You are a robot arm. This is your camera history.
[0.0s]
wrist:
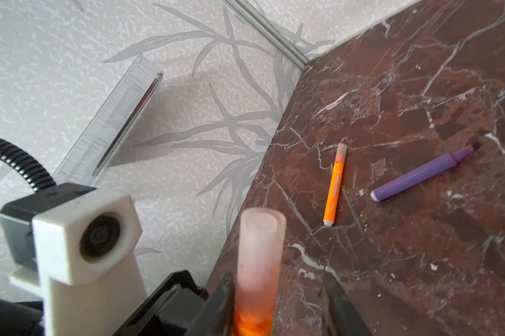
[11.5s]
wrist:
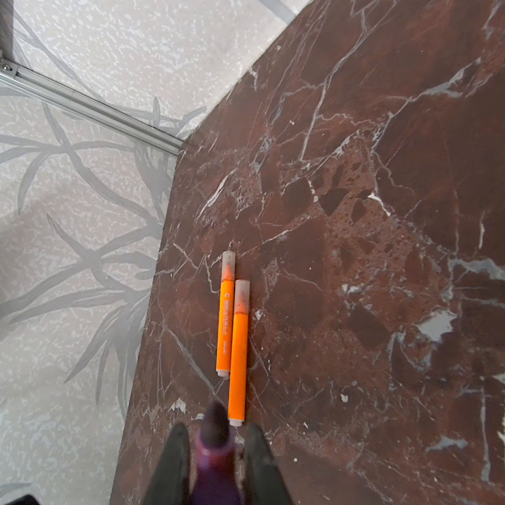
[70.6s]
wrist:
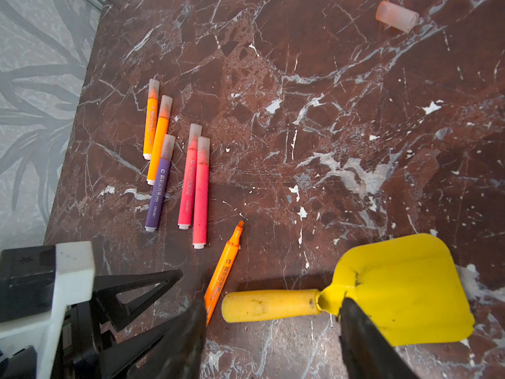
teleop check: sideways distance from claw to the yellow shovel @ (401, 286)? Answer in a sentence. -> Seen from the wrist camera, the yellow shovel @ (401, 286) is offset from the fingertips by 3.8 in right.
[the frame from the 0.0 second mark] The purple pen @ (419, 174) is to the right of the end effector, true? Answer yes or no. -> Yes.
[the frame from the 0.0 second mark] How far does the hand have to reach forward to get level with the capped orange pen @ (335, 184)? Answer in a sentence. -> The gripper's remaining advance to be level with the capped orange pen @ (335, 184) is 9.6 in.
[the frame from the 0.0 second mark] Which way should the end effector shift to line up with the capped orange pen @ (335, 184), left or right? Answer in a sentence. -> Relative to the gripper, the capped orange pen @ (335, 184) is on the right.
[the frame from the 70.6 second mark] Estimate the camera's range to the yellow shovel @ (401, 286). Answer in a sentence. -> The yellow shovel @ (401, 286) appears at a camera distance of 6.5 in.
